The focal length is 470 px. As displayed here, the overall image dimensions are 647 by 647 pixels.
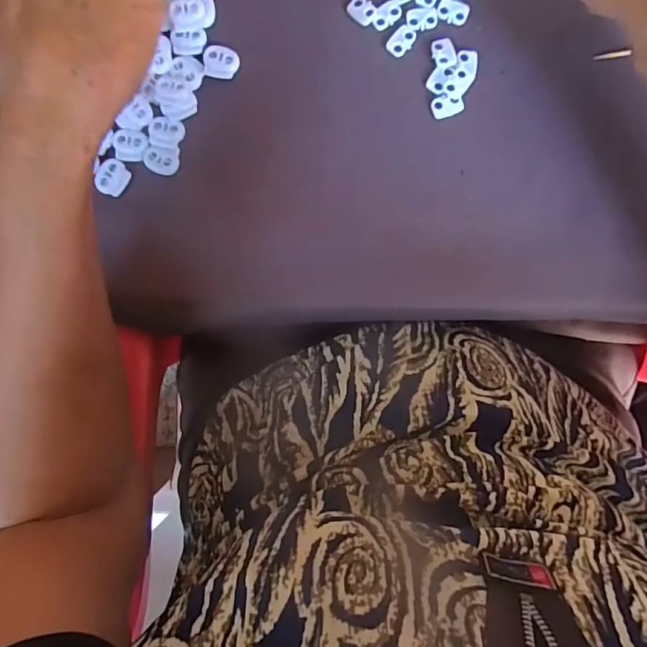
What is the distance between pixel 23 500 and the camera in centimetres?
23.1

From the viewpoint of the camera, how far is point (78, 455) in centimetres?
24.3

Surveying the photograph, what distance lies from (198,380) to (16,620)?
8.64 inches

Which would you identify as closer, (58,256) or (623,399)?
(58,256)

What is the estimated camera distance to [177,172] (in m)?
0.294

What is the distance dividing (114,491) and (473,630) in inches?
7.94

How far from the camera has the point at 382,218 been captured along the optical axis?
31.0cm

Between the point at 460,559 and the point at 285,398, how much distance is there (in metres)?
0.145

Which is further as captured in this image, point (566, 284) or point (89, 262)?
point (566, 284)

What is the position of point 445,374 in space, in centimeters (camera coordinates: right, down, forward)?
(7.2, 3.1, 28.6)

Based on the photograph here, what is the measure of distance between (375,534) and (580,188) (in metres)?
0.230

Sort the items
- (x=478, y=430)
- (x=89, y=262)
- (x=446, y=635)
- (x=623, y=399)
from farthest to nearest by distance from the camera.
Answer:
(x=623, y=399) → (x=478, y=430) → (x=89, y=262) → (x=446, y=635)

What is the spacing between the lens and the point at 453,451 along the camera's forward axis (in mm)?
246

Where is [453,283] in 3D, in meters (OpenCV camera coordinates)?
(0.082, -0.025, 0.310)

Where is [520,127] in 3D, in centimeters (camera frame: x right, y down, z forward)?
(11.6, -11.6, 29.1)

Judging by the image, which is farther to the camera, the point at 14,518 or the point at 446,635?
the point at 14,518

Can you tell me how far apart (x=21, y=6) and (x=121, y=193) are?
11.9 cm

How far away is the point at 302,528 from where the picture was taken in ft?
0.651

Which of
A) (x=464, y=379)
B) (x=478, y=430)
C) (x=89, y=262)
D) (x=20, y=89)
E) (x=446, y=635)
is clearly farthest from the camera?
(x=464, y=379)

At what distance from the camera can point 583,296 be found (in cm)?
29.8

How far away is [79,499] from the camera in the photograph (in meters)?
0.248

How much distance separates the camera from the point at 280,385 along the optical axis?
12.45 inches

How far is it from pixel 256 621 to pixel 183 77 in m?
0.293
